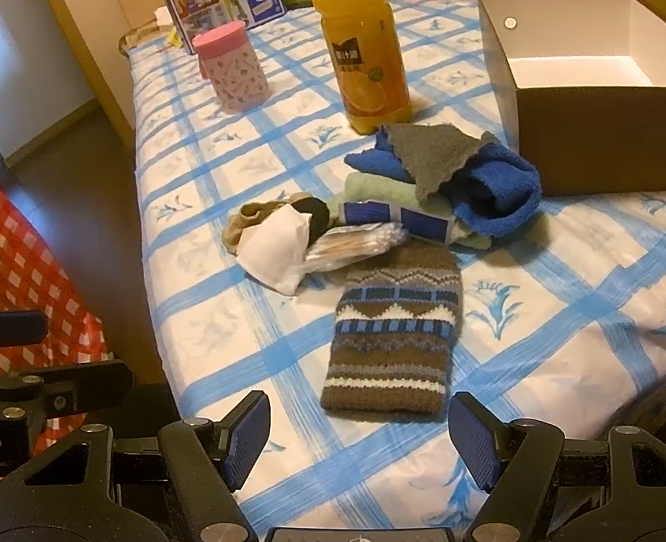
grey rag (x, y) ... 432,152
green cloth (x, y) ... 380,189
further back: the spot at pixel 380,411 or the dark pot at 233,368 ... not visible
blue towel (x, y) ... 491,192
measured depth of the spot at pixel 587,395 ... 28 cm
